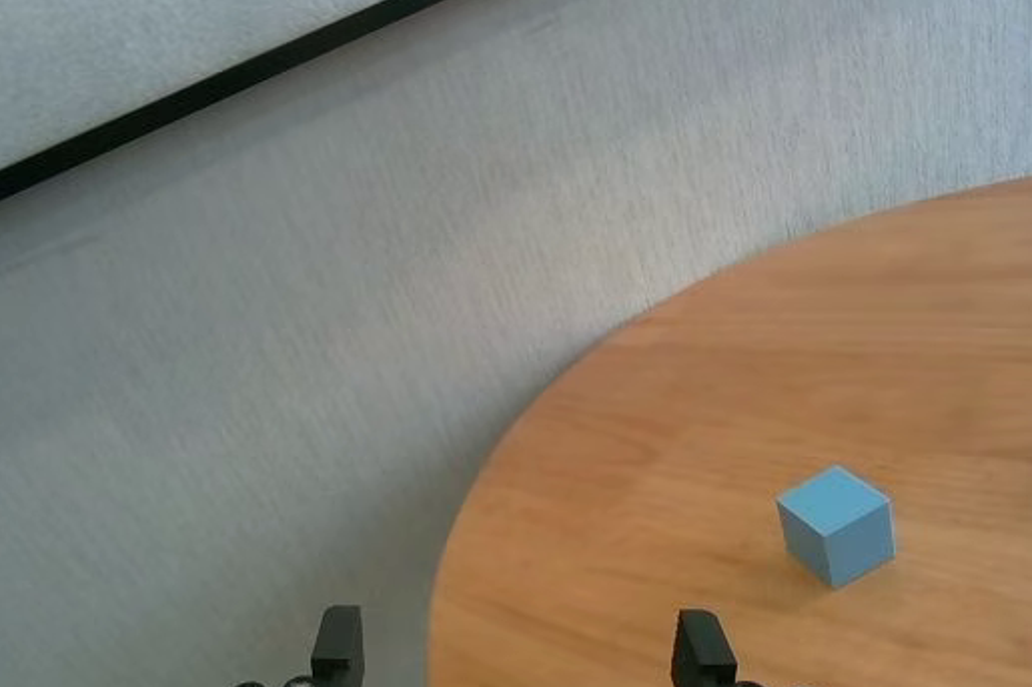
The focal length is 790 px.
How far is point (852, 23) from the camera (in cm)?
53.8
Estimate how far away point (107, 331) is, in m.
0.452
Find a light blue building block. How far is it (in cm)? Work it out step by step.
Pixel: (836, 523)
Edge pixels: (789, 551), (888, 499)
Size in the image = √((888 − 789)² + (551 − 499)²) = 112 px
Physical size ≈ 4.5 cm
Depth = focal length × physical size ÷ size in the image = 790 × 4.5 ÷ 112 = 31.7 cm
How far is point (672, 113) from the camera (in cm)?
51.9
